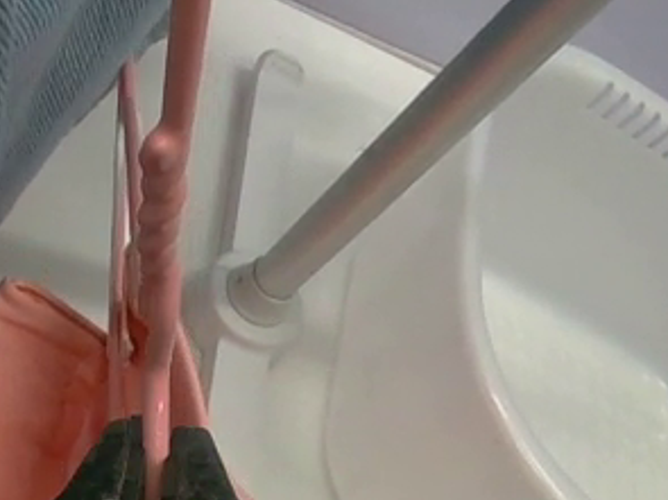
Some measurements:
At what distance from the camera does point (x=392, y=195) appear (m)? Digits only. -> 0.372
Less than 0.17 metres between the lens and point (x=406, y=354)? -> no
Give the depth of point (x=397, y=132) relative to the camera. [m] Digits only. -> 0.354
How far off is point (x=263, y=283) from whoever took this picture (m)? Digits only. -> 0.430
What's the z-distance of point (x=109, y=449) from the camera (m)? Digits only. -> 0.123
